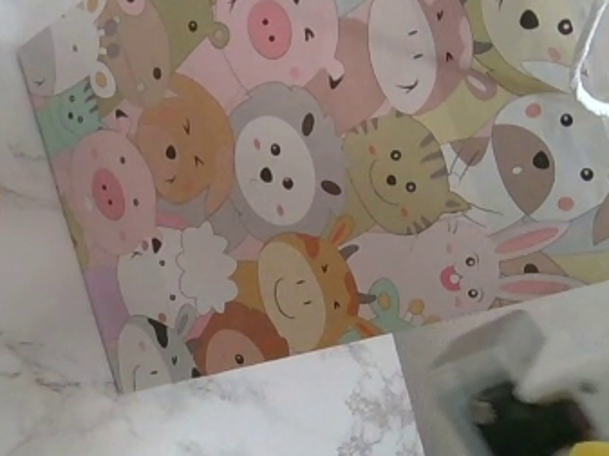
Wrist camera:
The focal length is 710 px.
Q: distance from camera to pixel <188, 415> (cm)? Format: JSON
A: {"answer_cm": 43.6}
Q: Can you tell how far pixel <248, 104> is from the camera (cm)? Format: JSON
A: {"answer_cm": 33.1}
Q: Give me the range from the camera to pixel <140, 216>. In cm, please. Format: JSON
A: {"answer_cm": 36.8}
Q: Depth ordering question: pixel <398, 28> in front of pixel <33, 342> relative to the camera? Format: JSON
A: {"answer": true}
